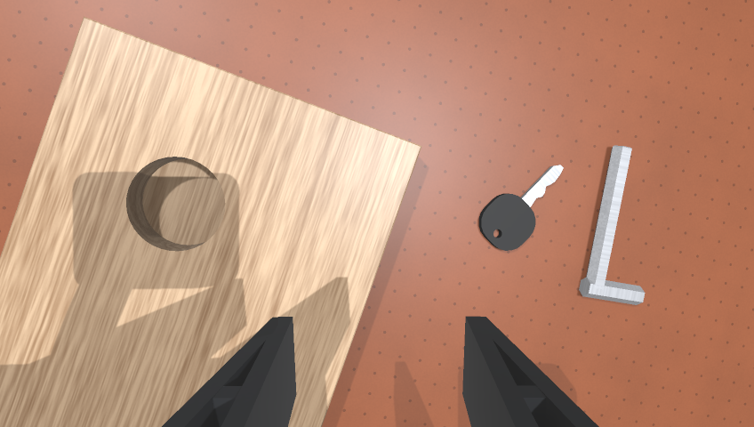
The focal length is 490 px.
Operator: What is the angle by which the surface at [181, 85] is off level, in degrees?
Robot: 0
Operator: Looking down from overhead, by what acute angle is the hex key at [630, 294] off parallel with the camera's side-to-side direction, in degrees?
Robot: 79
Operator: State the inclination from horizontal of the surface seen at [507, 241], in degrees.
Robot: 0
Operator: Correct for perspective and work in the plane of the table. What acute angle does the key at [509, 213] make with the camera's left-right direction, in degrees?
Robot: 45
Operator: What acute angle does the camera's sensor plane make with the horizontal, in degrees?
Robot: 9
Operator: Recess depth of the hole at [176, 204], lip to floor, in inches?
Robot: 0.7
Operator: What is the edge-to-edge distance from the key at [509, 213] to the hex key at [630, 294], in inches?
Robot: 0.8
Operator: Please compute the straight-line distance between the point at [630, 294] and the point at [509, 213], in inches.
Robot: 2.7
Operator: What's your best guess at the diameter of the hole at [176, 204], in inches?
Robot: 1.4
